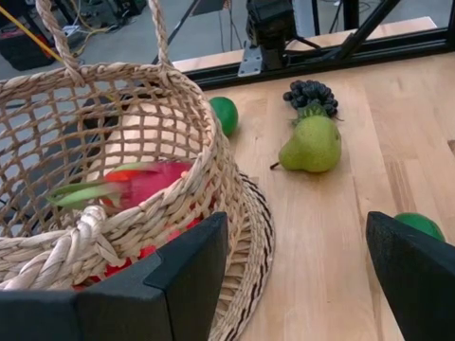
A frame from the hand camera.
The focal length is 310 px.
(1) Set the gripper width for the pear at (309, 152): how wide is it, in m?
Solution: 0.078 m
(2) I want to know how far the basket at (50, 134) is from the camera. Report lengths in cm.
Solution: 42.6 cm
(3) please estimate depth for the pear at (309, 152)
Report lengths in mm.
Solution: 421 mm
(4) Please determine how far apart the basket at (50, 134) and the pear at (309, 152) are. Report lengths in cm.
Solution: 36.3 cm
